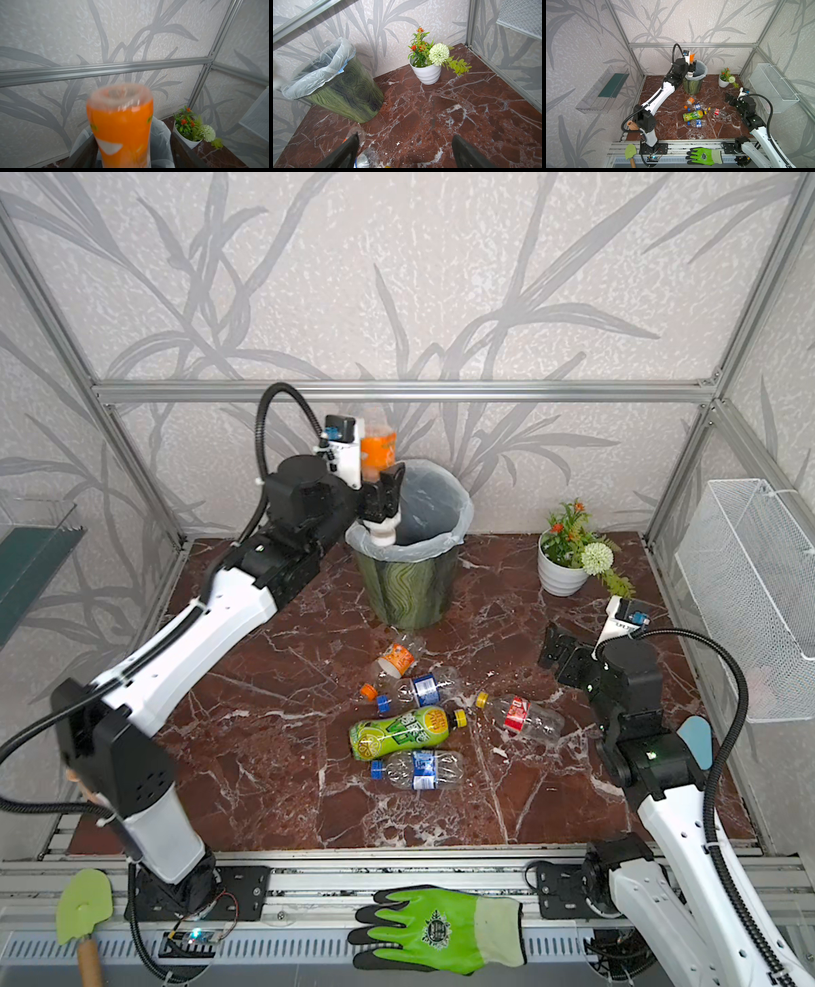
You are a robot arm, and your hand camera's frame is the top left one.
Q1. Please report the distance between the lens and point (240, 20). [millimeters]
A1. 452 mm

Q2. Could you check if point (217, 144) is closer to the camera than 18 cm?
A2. no

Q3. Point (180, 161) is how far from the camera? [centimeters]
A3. 7.8 cm

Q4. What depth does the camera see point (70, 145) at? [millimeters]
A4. 452 mm

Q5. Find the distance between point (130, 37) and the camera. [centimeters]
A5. 34.4 cm

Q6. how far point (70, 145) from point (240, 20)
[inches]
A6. 38.9 in

